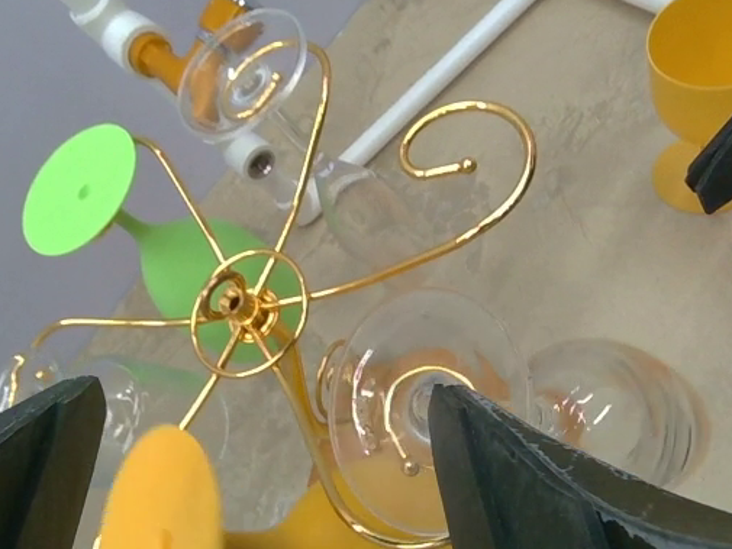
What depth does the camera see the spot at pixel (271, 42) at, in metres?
0.282

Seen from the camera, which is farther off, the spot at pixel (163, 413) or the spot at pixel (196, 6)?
spot at pixel (196, 6)

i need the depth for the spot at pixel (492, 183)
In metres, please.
0.610

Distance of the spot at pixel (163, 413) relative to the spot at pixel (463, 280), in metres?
0.339

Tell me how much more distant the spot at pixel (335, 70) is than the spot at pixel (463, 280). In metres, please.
0.166

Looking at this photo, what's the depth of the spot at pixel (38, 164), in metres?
0.586

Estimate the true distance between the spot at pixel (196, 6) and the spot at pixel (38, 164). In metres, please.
0.227

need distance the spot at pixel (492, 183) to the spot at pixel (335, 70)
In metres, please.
0.259

